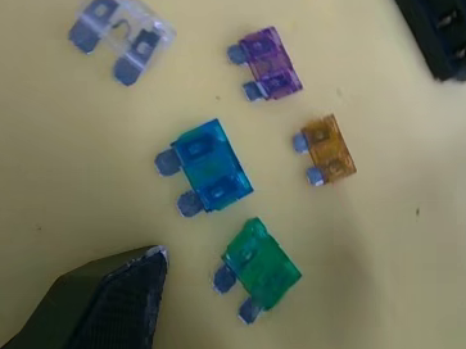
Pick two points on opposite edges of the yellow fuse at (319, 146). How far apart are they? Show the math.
True size ≈ 1.7 cm
Edges: (310, 122), (334, 181)
Size in pixels = √((334 - 310)² + (181 - 122)²) = 64 px
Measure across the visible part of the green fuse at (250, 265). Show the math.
True size ≈ 1.7 cm
Edges: (228, 244), (283, 295)
Size in pixels = √((283 - 228)² + (295 - 244)²) = 75 px
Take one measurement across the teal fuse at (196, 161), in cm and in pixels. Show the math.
True size ≈ 1.7 cm
Edges: (183, 135), (220, 209)
Size in pixels = √((220 - 183)² + (209 - 135)²) = 83 px
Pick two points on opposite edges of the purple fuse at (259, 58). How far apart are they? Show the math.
True size ≈ 1.7 cm
Edges: (248, 35), (278, 97)
Size in pixels = √((278 - 248)² + (97 - 35)²) = 69 px
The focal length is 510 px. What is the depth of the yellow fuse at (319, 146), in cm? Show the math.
Depth = focal length · true size / size in pixels = 510 · 1.7 / 64 = 13.5 cm
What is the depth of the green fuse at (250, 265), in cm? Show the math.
Depth = focal length · true size / size in pixels = 510 · 1.7 / 75 = 11.6 cm
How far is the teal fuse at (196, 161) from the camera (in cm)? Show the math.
Depth = focal length · true size / size in pixels = 510 · 1.7 / 83 = 10.4 cm
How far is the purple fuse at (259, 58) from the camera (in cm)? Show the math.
Depth = focal length · true size / size in pixels = 510 · 1.7 / 69 = 12.6 cm
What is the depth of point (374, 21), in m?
0.192
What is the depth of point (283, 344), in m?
0.114
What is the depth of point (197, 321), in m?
0.101
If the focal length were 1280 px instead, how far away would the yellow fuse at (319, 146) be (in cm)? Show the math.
Depth = focal length · true size / size in pixels = 1280 · 1.7 / 64 = 34.0 cm
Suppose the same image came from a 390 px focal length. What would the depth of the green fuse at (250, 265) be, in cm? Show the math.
Depth = focal length · true size / size in pixels = 390 · 1.7 / 75 = 8.8 cm
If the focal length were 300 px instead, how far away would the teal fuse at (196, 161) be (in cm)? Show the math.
Depth = focal length · true size / size in pixels = 300 · 1.7 / 83 = 6.1 cm
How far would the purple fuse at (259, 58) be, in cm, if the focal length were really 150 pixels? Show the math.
Depth = focal length · true size / size in pixels = 150 · 1.7 / 69 = 3.7 cm
